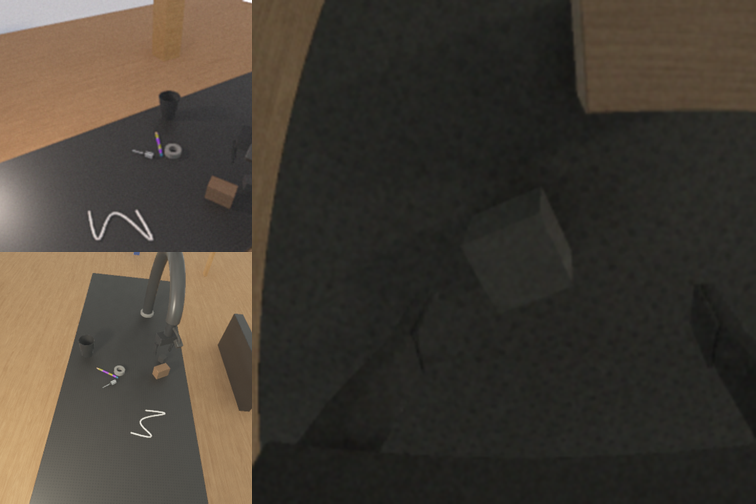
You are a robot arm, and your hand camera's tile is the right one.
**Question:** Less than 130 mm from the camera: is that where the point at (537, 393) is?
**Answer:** no

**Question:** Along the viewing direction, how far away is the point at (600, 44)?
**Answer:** 131 mm

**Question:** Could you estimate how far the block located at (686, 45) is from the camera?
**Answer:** 127 mm

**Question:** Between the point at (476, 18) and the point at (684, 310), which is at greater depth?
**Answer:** the point at (684, 310)

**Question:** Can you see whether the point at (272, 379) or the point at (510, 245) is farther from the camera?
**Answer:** the point at (272, 379)

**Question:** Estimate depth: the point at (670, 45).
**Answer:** 128 mm

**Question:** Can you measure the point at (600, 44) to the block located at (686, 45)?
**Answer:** 27 mm

